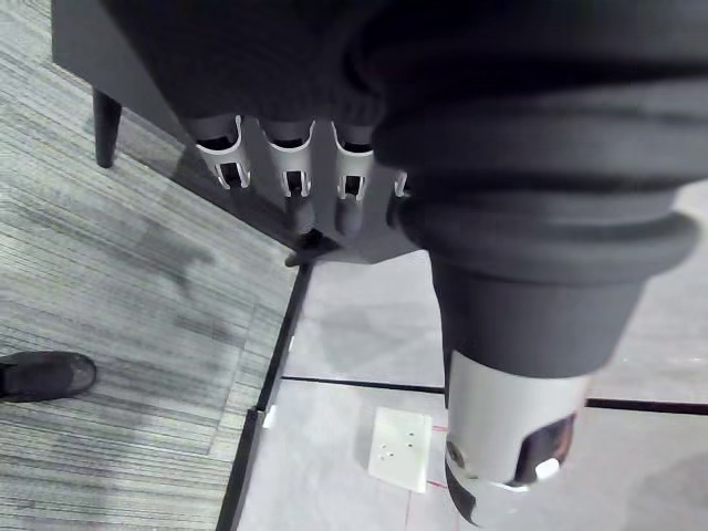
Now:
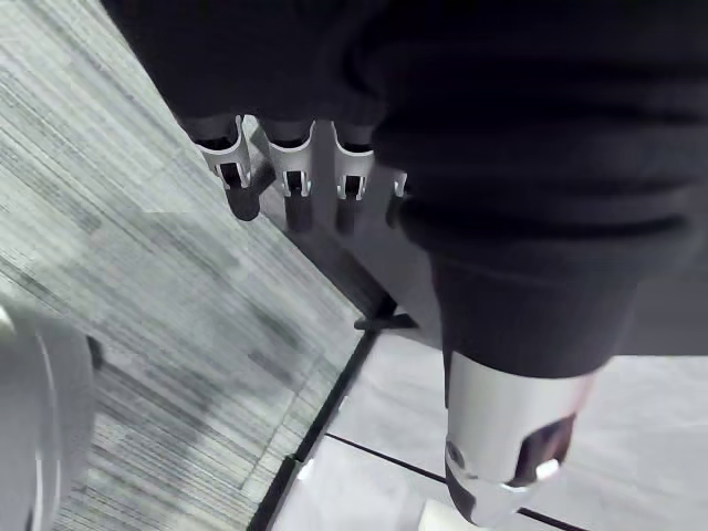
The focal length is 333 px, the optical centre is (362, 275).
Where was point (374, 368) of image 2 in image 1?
[319, 303]
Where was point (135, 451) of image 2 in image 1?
[75, 452]
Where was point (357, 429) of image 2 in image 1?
[308, 364]
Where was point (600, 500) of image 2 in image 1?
hidden
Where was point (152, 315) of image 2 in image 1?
[35, 310]
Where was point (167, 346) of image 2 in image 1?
[69, 339]
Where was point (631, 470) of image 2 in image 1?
hidden
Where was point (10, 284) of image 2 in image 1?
out of view
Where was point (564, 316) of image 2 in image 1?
on the gripper
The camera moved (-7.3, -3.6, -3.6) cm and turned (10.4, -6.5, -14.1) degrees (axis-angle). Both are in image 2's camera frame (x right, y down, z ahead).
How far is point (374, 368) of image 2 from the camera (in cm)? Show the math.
In image 1: (319, 303)
Lens distortion: small
Corrected for the turn = (319, 303) rotated by (-10.4, 6.5, 14.1) degrees = (343, 357)
Parallax in x = 343 - 374 = -31 px
Pixels from centre = 343 - 362 = -19 px
Depth = (focal length · move right - pixels from centre · move ahead) / parallax = (333 · (-7.3) - (-19) · (-3.6)) / (-31) = (-2430.9 - 68.4) / (-31) = -2499.3 / (-31) = 80.6 cm
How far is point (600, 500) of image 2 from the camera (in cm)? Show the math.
In image 1: hidden, so can't triangulate
Estimated depth ≈ 34.0 cm
